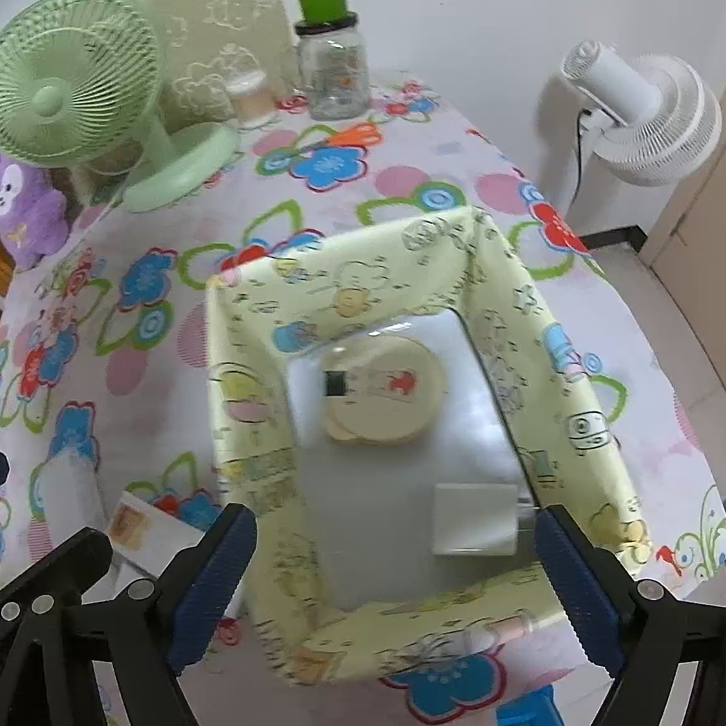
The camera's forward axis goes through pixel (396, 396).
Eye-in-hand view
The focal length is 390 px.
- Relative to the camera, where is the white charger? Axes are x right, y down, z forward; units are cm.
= (4.2, 6.0, 19.5)
